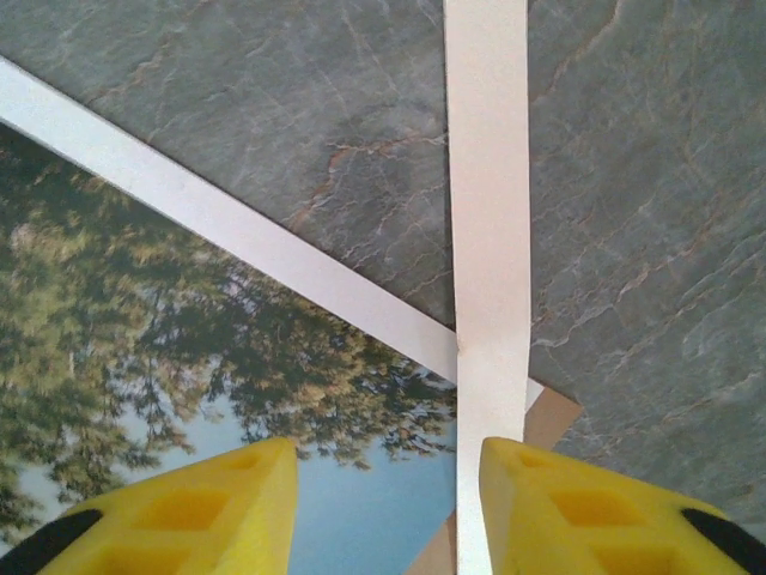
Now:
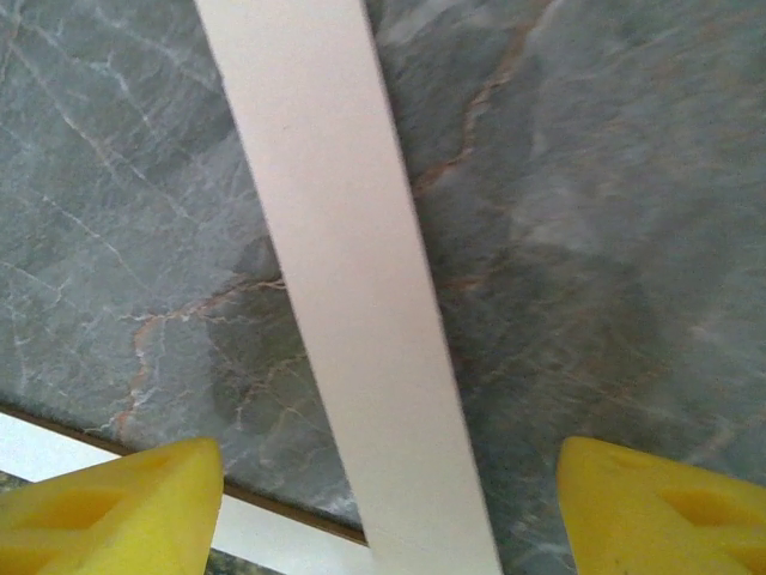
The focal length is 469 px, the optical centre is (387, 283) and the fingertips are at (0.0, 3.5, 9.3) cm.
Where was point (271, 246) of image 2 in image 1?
[437, 117]
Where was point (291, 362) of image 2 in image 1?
[427, 191]
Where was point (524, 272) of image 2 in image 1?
[565, 160]
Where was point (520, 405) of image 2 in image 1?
[547, 240]
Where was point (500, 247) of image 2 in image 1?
[557, 143]
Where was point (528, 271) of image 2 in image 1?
[567, 159]
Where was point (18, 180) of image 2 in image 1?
[298, 44]
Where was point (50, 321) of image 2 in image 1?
[278, 138]
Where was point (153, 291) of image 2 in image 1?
[356, 131]
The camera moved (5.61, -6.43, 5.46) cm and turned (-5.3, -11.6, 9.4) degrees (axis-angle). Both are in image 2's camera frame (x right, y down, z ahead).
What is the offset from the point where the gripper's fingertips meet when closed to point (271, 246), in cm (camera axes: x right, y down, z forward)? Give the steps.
Match in image 1: (437, 117)
Lens distortion: small
With the camera's turn undone = (437, 117) rotated by (5.3, 11.6, -9.4) degrees = (506, 44)
Disparity in x = 506 − 271 = 235 px
Pixels from centre = 506 − 387 = 119 px
Depth = (focal length × move right − pixels from centre × move ahead) / disparity = (469 × 5.61 − 119 × 5.46) / 235 = (2631.09 − 649.74) / 235 = 1981.35 / 235 = 8.4 cm
Right of the camera = (x − centre x) × depth / focal length = (271 − 387) × 8.4 / 469 = -2.1 cm
Down from the camera = (y − centre y) × depth / focal length = (246 − 283) × 8.4 / 469 = -0.7 cm
Offset = (right, down, depth) − fingertips = (-2.1, -0.7, 8.4) − (0.0, 3.5, 9.3) = (-2.1, -4.2, -0.9) cm
Would closing now pinch that exact spot? no
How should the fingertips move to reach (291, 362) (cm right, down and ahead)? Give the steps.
Match in image 1: (427, 191)
Lens distortion: small
With the camera's turn undone = (427, 191) rotated by (5.3, 11.6, -9.4) degrees = (507, 127)
Disparity in y = 127 − 362 = -235 px
Pixels from centre = 127 − 283 = -156 px
Depth = (focal length × move down − pixels from centre × move ahead) / disparity = (469 × (-6.43) − (-156) × 5.46) / (-235) = (-3015.67 − (-851.76)) / (-235) = -2163.91 / (-235) = 9.2 cm
Right of the camera = (x − centre x) × depth / focal length = (291 − 387) × 9.2 / 469 = -1.9 cm
Down from the camera = (y − centre y) × depth / focal length = (362 − 283) × 9.2 / 469 = 1.5 cm
Offset = (right, down, depth) − fingertips = (-1.9, 1.5, 9.2) − (0.0, 3.5, 9.3) = (-1.9, -2.0, -0.1) cm
Would closing now pinch that exact spot? no
